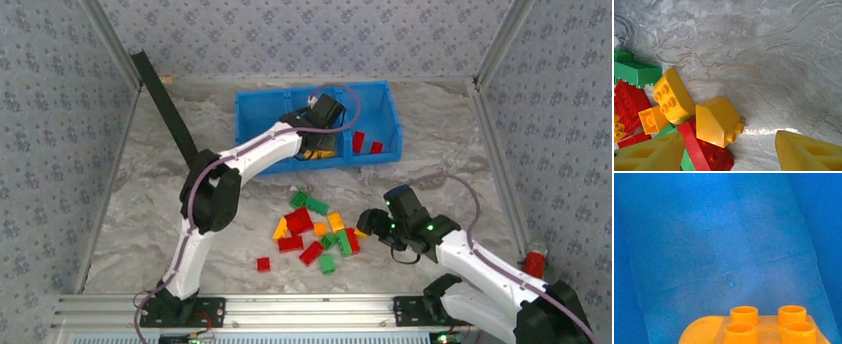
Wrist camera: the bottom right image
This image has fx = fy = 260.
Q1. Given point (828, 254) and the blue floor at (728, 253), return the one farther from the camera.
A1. blue floor at (728, 253)

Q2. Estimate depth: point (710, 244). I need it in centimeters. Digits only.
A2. 19

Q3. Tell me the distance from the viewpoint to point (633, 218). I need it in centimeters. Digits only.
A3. 20

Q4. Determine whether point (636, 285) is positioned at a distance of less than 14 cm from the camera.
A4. no

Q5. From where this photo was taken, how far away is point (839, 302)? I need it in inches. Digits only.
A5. 6

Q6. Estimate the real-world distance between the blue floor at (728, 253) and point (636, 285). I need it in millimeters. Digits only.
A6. 67

